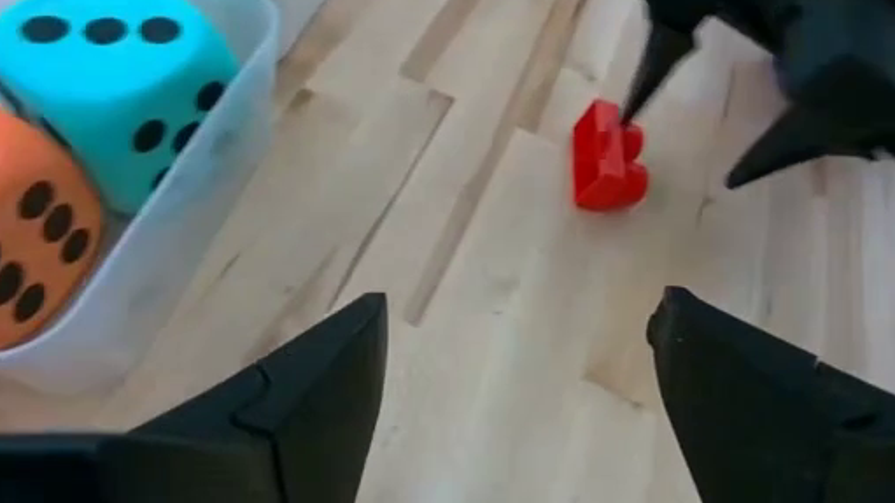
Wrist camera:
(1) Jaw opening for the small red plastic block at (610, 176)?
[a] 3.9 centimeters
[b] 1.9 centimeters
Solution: [a]
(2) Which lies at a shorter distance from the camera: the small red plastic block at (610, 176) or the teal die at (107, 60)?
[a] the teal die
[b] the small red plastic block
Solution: [a]
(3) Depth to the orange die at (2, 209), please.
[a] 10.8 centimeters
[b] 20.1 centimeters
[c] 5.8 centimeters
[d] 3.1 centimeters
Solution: [b]
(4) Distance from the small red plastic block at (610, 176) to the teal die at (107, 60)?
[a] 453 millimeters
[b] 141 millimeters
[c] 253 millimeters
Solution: [c]
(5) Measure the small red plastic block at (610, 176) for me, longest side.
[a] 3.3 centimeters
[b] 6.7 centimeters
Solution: [b]
